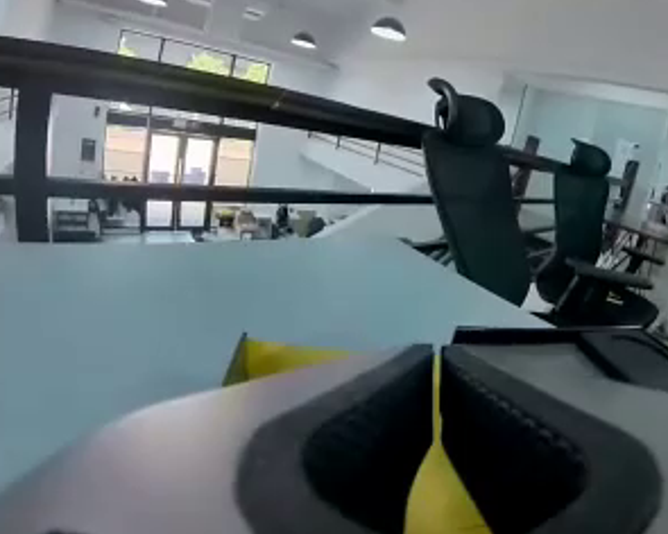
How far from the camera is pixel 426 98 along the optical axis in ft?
16.48

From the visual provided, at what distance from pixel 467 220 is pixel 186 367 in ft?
2.01

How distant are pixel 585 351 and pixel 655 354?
3.33 inches

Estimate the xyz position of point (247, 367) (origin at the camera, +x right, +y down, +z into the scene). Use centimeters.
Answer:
(-7.5, 8.6, 30.8)

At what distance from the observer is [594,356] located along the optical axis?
27.7 centimetres

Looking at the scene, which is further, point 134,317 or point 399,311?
point 399,311

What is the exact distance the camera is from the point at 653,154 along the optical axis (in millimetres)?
2618

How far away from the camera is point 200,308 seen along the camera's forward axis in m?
0.43

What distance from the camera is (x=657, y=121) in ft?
8.14

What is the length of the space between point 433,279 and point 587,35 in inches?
177.25

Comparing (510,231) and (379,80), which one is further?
(379,80)

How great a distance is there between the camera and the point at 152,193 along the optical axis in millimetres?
680

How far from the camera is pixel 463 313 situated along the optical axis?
48.9 cm

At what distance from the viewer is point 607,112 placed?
3.01 m

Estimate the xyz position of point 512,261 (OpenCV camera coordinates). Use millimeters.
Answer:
(498, 0, 886)

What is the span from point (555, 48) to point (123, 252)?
4.85m

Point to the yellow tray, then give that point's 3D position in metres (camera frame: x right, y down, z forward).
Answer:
(281, 354), at (-0.046, 0.075, 0.312)

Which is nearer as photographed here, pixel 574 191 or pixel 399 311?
pixel 399 311
